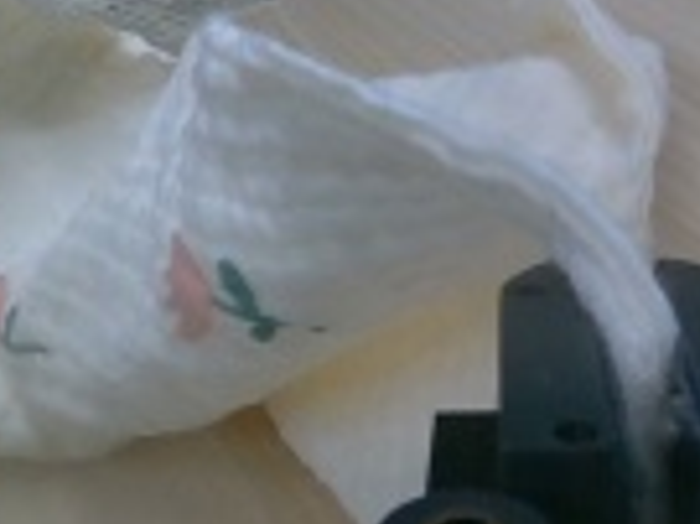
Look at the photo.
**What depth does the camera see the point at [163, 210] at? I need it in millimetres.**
about 184 millimetres

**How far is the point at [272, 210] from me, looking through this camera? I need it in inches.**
about 6.7 inches

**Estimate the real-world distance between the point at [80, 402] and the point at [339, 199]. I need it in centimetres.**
about 7.7 centimetres

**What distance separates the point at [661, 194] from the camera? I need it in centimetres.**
about 23.7 centimetres

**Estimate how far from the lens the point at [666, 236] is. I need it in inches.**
about 9.0 inches

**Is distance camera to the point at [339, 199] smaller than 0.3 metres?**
yes

